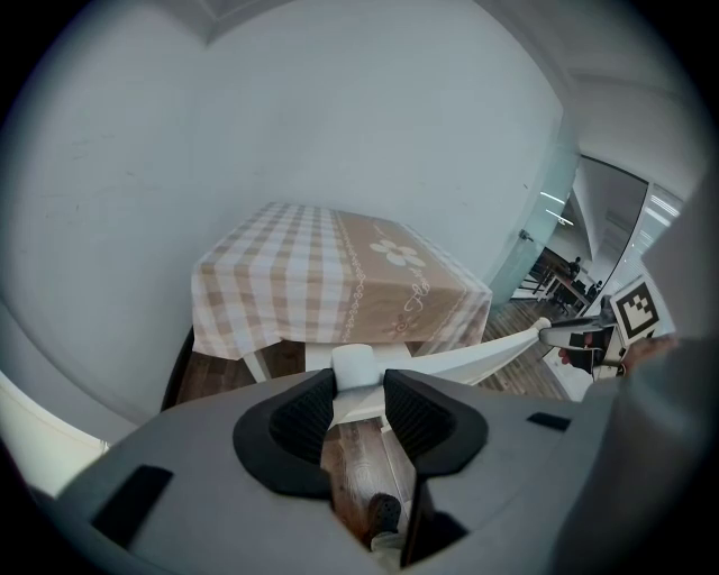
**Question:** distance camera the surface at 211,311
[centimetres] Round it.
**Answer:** 29

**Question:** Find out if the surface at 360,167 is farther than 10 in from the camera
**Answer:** Yes

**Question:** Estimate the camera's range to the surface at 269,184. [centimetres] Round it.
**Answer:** 69

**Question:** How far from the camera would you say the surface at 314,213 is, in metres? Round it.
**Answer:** 0.65

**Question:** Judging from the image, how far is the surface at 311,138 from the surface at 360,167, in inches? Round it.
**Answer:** 11

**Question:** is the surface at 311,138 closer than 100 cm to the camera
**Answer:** Yes

